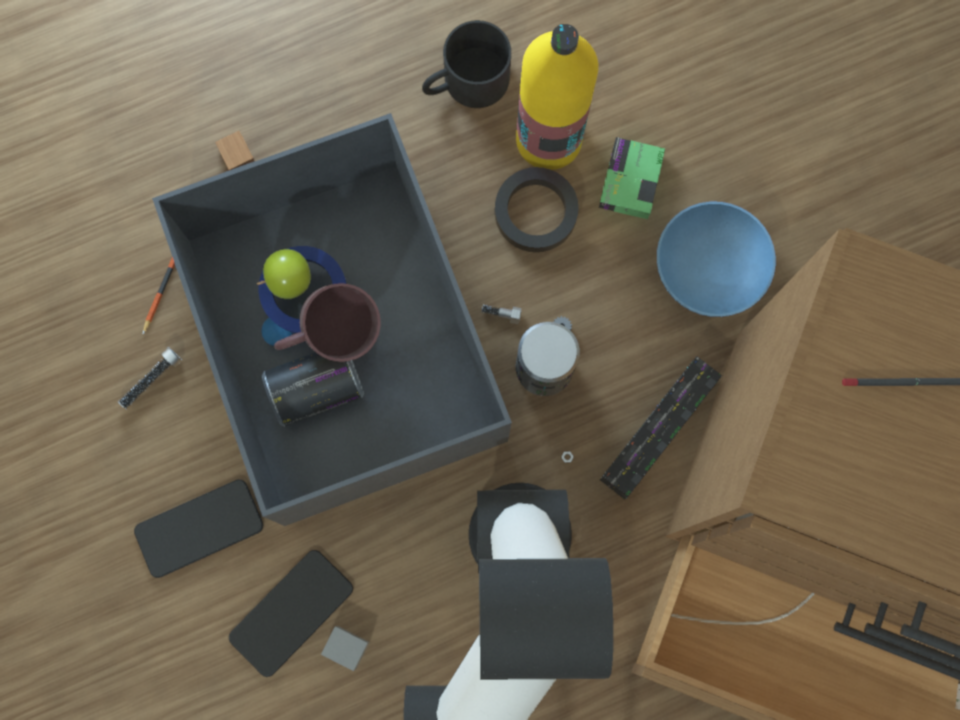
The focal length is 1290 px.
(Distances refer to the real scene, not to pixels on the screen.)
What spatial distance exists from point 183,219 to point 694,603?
2.597ft

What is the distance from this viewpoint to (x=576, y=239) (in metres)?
1.69

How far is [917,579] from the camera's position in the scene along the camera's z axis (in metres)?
1.16

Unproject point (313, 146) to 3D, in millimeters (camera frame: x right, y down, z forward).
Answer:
(-198, -254, 1536)

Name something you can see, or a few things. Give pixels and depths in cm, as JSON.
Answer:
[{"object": "phone", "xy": [198, 528], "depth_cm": 160.7}, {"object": "block", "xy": [234, 151], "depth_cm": 168.5}]

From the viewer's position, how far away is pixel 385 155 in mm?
1652

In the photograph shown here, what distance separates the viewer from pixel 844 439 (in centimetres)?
116.8

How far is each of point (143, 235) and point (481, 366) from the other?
500 millimetres

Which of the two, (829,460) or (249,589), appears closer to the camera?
(829,460)

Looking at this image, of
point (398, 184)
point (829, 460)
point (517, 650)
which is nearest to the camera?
point (517, 650)

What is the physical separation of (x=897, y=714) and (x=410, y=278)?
80.9cm

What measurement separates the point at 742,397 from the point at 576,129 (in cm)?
40.7

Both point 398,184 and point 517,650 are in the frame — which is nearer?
point 517,650

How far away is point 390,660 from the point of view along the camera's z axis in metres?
1.59

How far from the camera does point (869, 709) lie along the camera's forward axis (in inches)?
61.53

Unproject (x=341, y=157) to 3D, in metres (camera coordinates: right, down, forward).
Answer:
(-0.172, -0.252, 1.603)

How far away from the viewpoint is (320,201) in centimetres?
169.4

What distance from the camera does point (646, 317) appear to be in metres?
1.67
